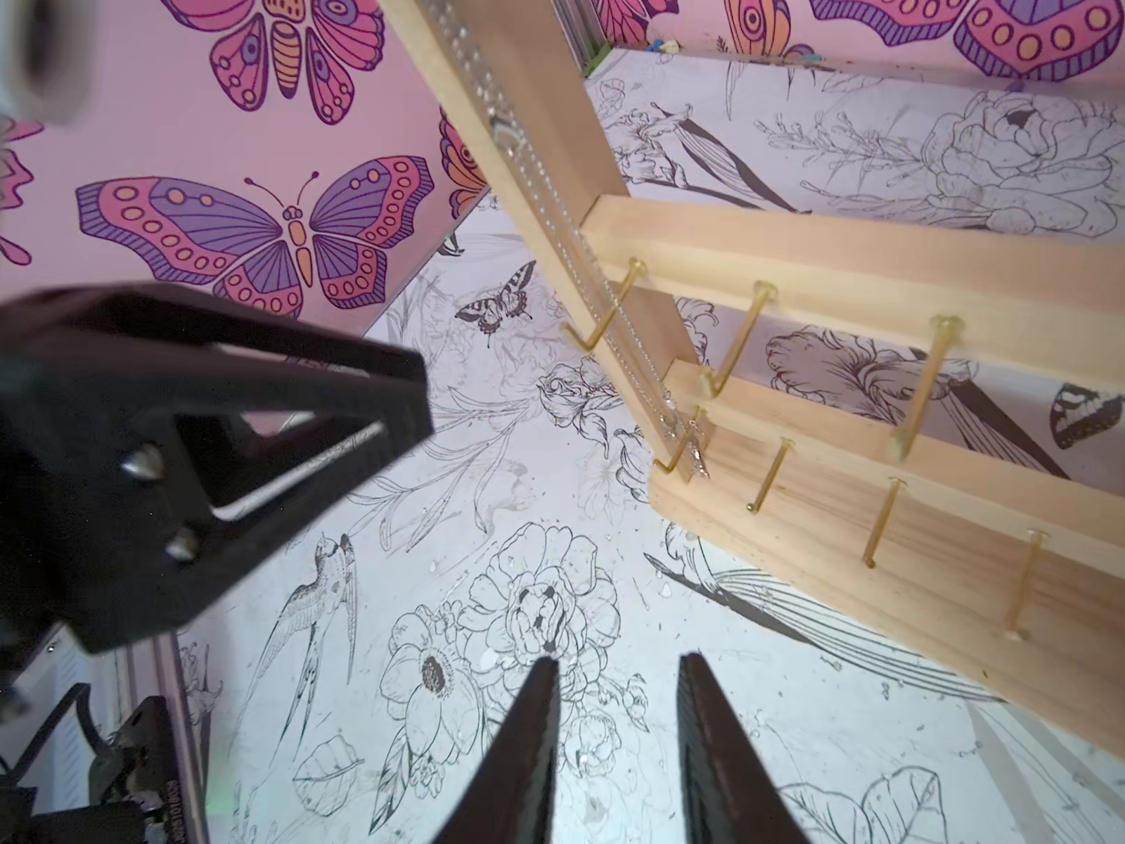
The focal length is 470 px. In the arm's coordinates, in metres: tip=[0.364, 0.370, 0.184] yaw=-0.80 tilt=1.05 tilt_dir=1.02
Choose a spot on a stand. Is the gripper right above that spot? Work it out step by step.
Stand: at (903, 264)
Going straight down, the gripper lands at: (755, 705)
Offset right in the picture: about 0.069 m
Offset up in the picture: about 0.072 m
Picture right, in the arm's axes = (cos(yaw), sin(yaw)) = (cos(-0.80), sin(-0.80)) = (0.697, -0.717)
Picture up, in the arm's axes = (-sin(yaw), cos(yaw)) = (0.717, 0.697)
Move = offset right * picture right + offset up * picture up = 0.069 * (0.697, -0.717) + 0.072 * (0.717, 0.697) = (0.100, 0.001) m
Goal = tip + move = (0.364, 0.370) + (0.100, 0.001) = (0.464, 0.371) m
Length of the move = sqrt(0.100^2 + 0.001^2) = 0.100 m
Lined up (within 0.02 m)? 0.100 >= 0.02, so no
